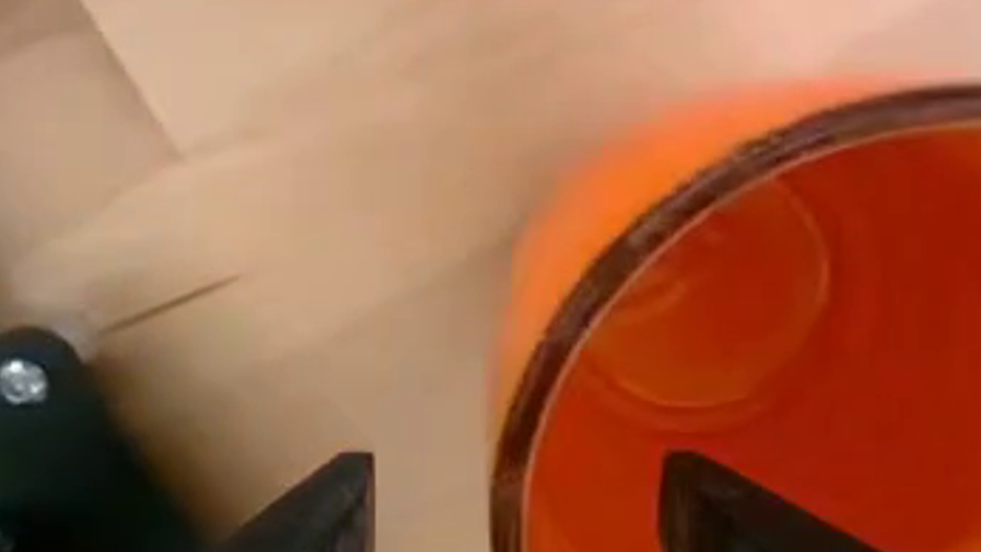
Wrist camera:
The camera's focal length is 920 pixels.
What left/right and up/down correction puts the orange mug dead ahead of the jaws? Use mm. A rough figure will do.

right 81; up 5

how far ahead of the gripper tips is the orange mug along its axis
Use mm. A rough figure will do.

56

